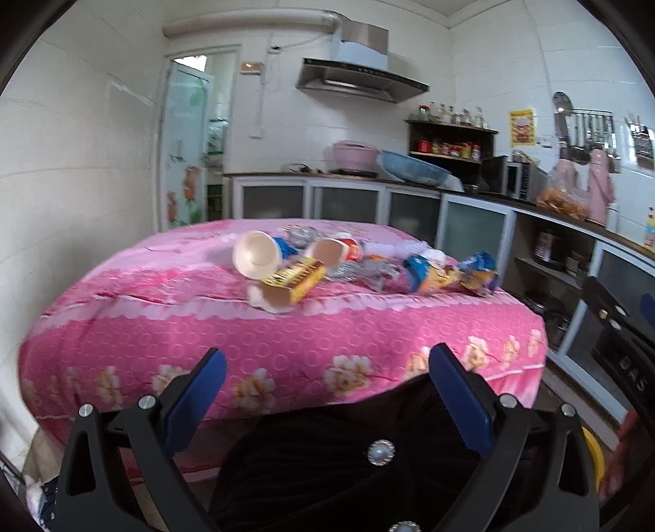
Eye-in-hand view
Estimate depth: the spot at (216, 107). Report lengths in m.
about 2.1 metres

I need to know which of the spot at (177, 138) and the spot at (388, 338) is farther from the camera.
the spot at (177, 138)

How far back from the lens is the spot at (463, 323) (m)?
about 0.3 metres

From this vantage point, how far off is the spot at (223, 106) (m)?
about 2.2 metres

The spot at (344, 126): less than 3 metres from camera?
yes

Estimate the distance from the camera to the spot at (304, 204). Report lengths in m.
about 1.4 metres

